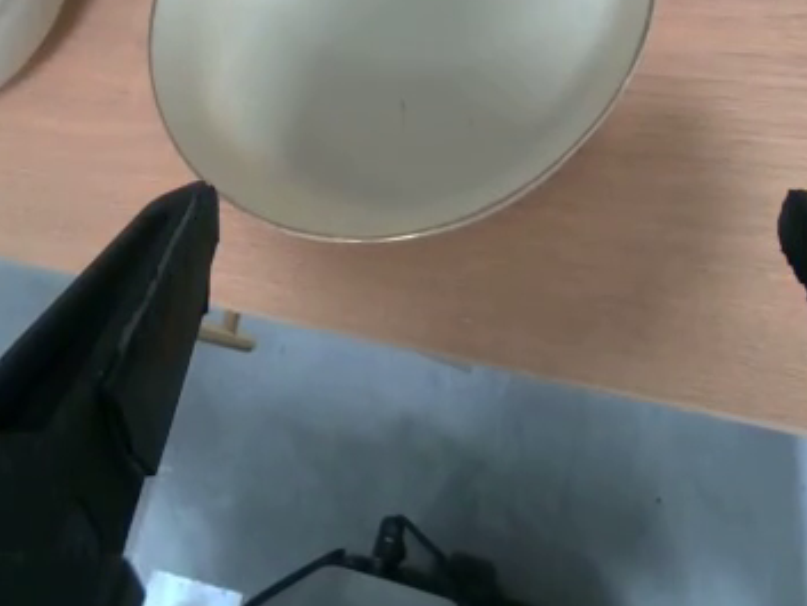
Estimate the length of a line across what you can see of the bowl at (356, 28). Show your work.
True size ≈ 15.6 cm
Edges: (152, 28), (645, 28)
Size in the image = 645 - 152 = 493 px
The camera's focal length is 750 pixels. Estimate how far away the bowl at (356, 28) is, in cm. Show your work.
Depth = focal length × true size / size in the image = 750 × 15.6 / 493 = 23.7 cm
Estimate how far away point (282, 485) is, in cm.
95.9
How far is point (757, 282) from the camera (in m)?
0.210
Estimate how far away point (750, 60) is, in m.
0.235
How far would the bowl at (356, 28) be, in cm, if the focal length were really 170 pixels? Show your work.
Depth = focal length × true size / size in the image = 170 × 15.6 / 493 = 5.4 cm
